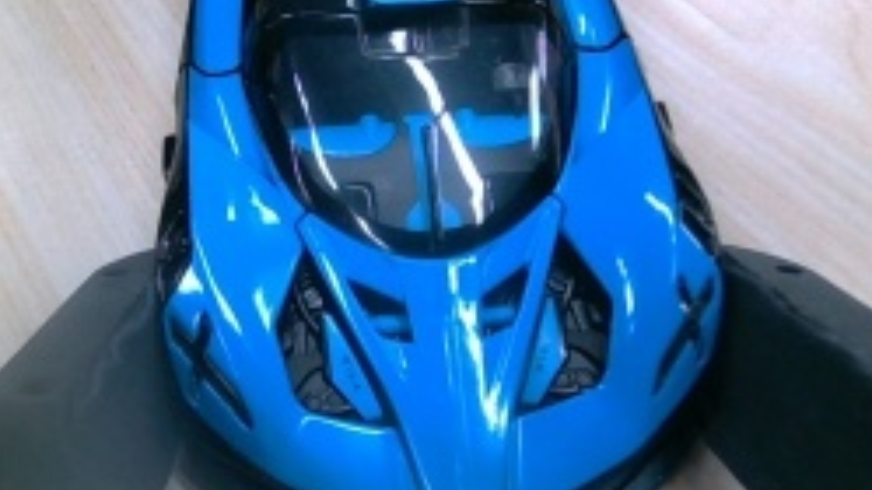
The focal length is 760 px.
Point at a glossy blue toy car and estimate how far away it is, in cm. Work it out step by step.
Position in the image: (439, 278)
Endpoints: (169, 199), (702, 199)
Span in the image = 702 − 169 = 533 px
Physical span ≈ 5.9 cm
Depth = focal length × physical span / span in the image = 760 × 5.9 / 533 = 8.4 cm
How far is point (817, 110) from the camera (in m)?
0.130
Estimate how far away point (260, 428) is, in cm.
8.4
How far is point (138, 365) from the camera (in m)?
0.074
